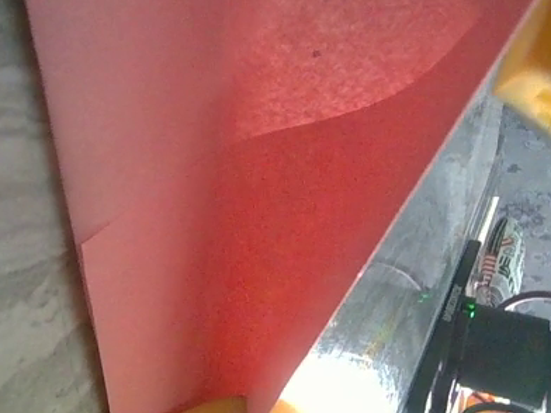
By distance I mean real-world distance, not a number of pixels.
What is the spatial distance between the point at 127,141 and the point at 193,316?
0.029 metres

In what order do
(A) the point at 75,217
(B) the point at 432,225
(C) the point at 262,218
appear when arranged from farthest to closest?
1. (B) the point at 432,225
2. (C) the point at 262,218
3. (A) the point at 75,217

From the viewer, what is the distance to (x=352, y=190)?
0.081 metres

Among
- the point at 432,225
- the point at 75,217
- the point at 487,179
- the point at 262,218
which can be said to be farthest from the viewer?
the point at 487,179

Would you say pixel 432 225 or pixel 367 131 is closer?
pixel 367 131

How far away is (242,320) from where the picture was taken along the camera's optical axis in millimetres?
85

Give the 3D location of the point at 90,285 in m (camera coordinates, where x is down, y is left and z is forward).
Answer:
(0.010, 0.023, 0.066)

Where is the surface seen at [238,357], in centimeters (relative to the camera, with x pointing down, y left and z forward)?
(2.4, 0.6, 8.7)

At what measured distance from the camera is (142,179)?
0.068 metres

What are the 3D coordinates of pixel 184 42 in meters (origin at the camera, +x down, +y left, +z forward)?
(-0.020, 0.011, 0.068)

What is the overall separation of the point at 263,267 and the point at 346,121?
0.081ft

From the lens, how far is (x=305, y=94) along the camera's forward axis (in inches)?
3.10

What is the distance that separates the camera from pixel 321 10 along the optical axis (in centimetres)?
7.5

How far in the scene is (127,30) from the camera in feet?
0.201

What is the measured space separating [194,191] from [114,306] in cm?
1.9

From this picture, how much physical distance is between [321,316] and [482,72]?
40 millimetres

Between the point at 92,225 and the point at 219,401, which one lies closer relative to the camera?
the point at 92,225

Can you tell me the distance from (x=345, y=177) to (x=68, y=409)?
49 mm

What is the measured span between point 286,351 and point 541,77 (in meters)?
0.051

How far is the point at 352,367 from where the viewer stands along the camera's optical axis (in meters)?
0.195

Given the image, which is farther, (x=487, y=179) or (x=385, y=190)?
(x=487, y=179)

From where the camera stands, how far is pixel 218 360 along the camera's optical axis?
0.086 m

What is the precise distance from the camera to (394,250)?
22.1 centimetres
